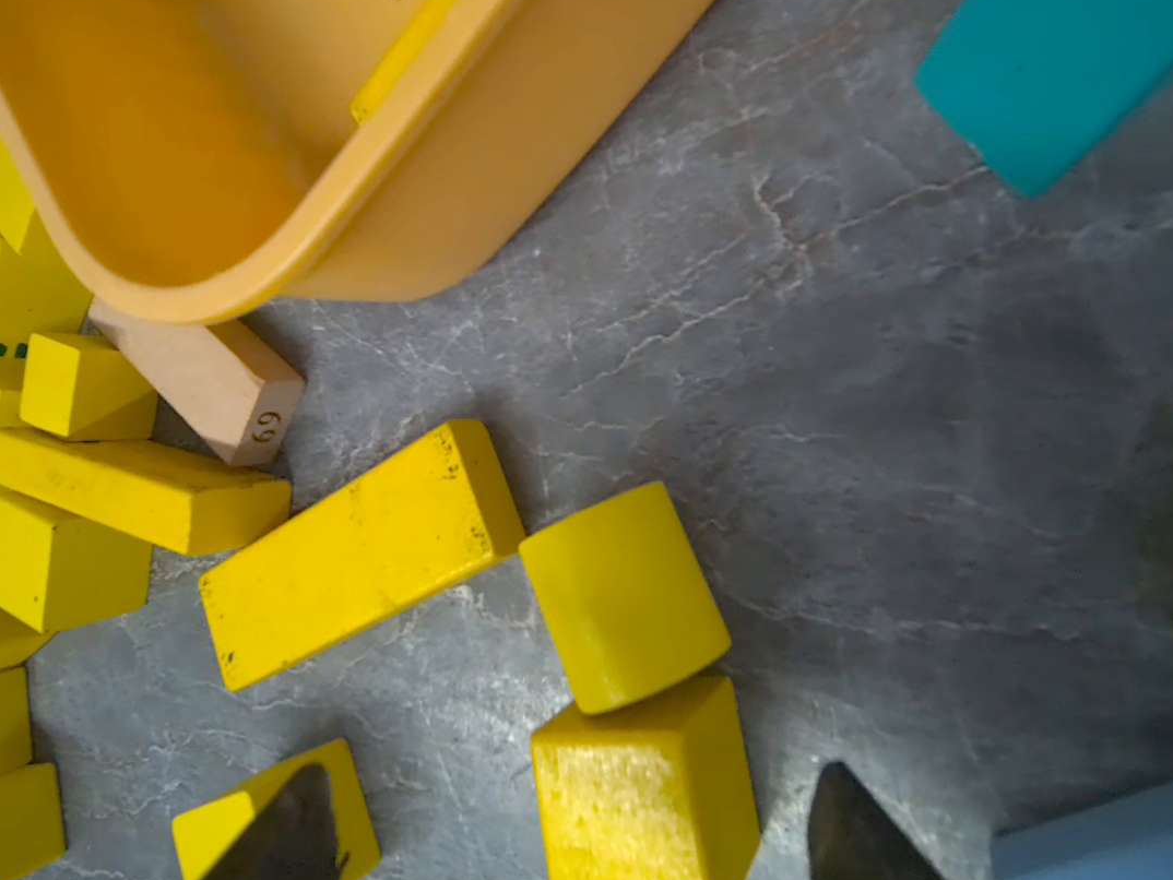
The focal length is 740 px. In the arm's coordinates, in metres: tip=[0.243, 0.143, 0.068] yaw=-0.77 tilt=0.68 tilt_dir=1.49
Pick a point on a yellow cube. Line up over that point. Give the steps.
Yellow cube: pixel (643, 807)
Where the gripper would land: (644, 737)
Gap right in the image ≈ -0.001 m
Gap up in the image ≈ -0.011 m
Image right, in the arm's axes = (cos(yaw), sin(yaw)) = (cos(-0.77), sin(-0.77)) = (0.718, -0.696)
Image up, in the arm's axes = (-sin(yaw), cos(yaw)) = (0.696, 0.718)
Move = gap right × image right + gap up × image up = -0.001 × (0.718, -0.696) + (-0.011) × (0.696, 0.718) = (-0.008, -0.007) m
Goal = tip + move = (0.243, 0.143) + (-0.008, -0.007) = (0.235, 0.136) m
Length of the move = √((-0.008)² + (-0.007)²) = 0.011 m
Lined up before moving (within 0.02 m)? 0.011 < 0.02, so yes
